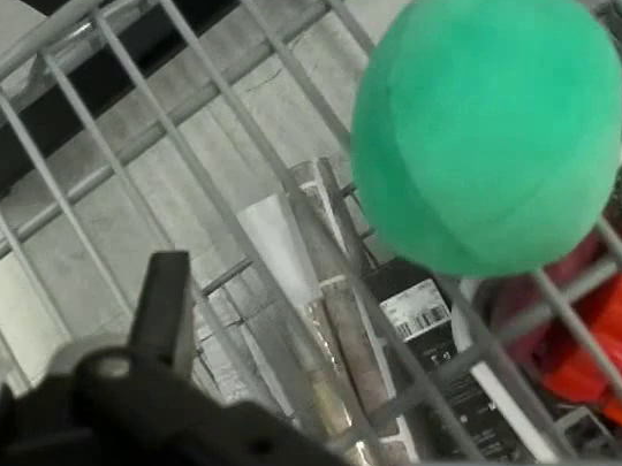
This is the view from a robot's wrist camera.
Prompt: Distance between pixel (179,180) and pixel (351,226) please
Answer in centimeters. Reply in plain English.
Response: approx 28.7 centimeters

Prompt: Guess how far pixel (351,226) is from the lens. Answer in centimeters. Reply in plain English.
Response: I'd say 79.0 centimeters.

Prompt: Of pixel (469,144) and pixel (371,267), which has the smaller depth? Reply in plain English.
Response: Pixel (469,144), by the look of it.

Prompt: How far into the scene is pixel (621,186), counting from the camera? Answer in centimeters. Reply in plain English.
Response: 65.3 centimeters.

Prompt: What's the z-distance of pixel (110,316) from the camera? Answer in centimeters. Reply in plain English.
Response: I'd say 99.8 centimeters.

Prompt: Give me the depth of pixel (179,180). Answer in centimeters. Reply in plain English.
Response: Roughly 99.4 centimeters from the viewpoint.

